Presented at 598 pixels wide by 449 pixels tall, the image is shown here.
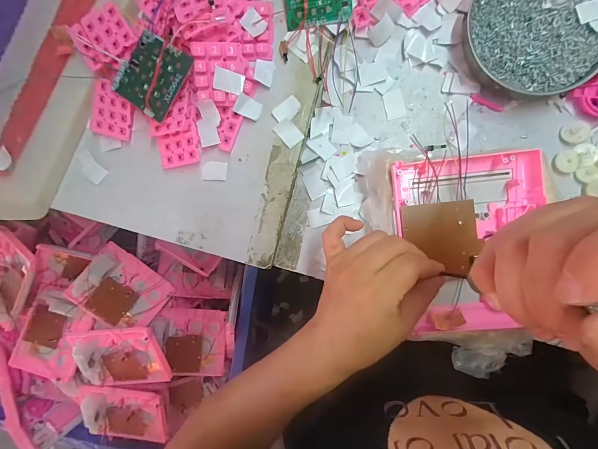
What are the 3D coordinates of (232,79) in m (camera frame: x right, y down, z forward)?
(-0.067, -0.146, 0.306)

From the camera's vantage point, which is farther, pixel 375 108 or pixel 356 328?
pixel 375 108

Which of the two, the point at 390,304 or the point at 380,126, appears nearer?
the point at 390,304

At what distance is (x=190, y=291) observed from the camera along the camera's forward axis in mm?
657

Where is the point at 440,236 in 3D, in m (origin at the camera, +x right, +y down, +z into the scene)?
(0.135, 0.011, 0.290)

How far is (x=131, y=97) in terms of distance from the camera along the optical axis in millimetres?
319

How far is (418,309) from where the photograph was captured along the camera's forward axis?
0.240m

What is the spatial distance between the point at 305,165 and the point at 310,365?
20.1cm

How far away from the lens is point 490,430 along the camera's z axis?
0.215 m

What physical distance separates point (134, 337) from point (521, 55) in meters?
0.703

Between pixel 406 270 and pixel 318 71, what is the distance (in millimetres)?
228

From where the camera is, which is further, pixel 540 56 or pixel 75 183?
pixel 75 183

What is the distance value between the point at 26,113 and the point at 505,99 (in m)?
0.524

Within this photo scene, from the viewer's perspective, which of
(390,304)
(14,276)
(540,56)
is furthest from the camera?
(14,276)

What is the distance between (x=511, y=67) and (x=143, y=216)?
42.7cm

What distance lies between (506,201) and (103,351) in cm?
70.0

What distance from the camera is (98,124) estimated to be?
34.5 cm

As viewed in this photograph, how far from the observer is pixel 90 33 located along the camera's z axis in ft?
1.046

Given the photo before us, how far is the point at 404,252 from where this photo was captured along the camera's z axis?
0.783ft

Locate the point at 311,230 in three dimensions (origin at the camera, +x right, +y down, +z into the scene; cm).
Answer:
(1.4, 0.6, 34.0)

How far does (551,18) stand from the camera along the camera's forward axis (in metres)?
0.299

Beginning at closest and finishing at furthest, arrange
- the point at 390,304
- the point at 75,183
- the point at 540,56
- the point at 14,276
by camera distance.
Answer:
the point at 390,304 < the point at 540,56 < the point at 75,183 < the point at 14,276

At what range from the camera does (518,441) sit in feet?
0.672
